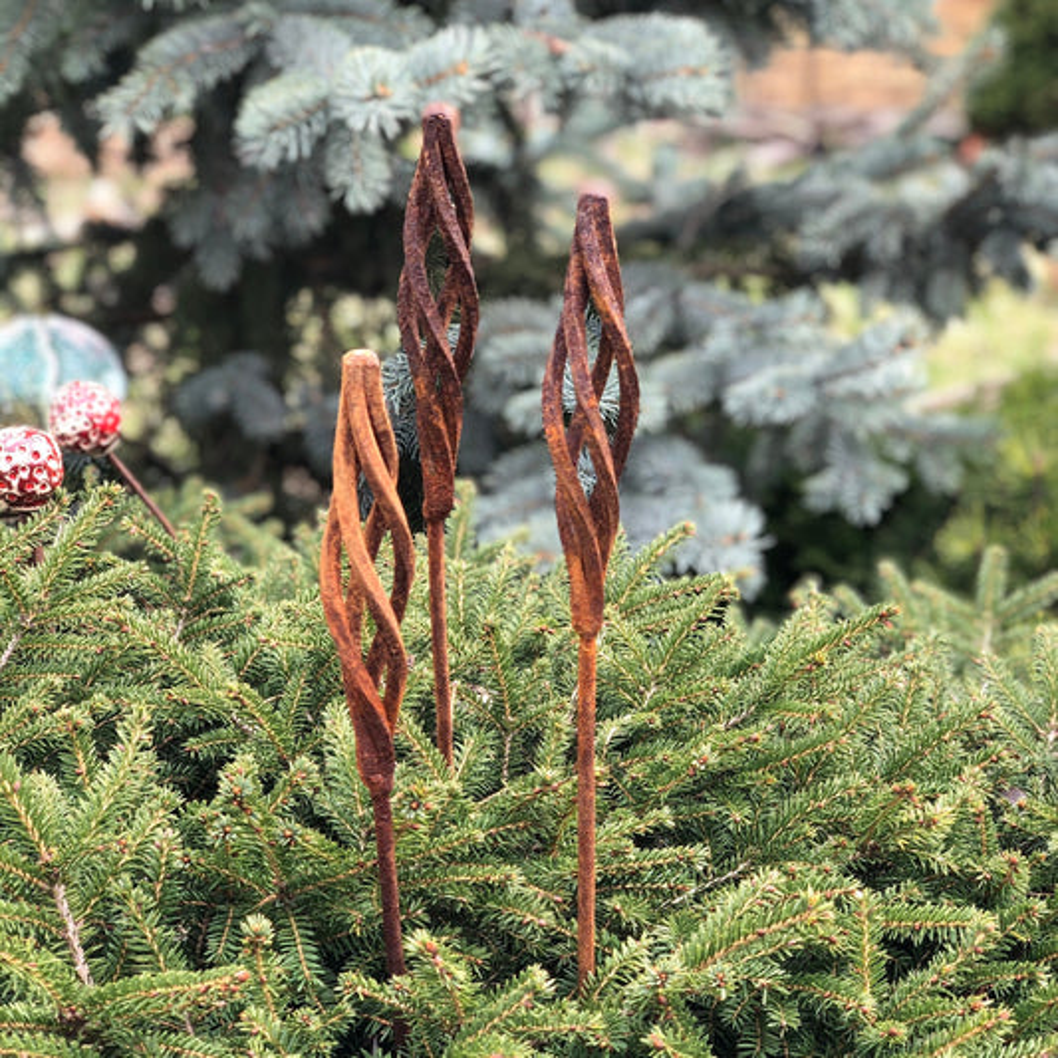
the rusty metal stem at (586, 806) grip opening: 0.7 cm
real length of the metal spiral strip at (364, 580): 16.9 cm
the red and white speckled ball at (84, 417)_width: 4.3 cm
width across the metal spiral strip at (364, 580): 3.5 cm
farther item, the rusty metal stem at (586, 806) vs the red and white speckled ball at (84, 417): The red and white speckled ball
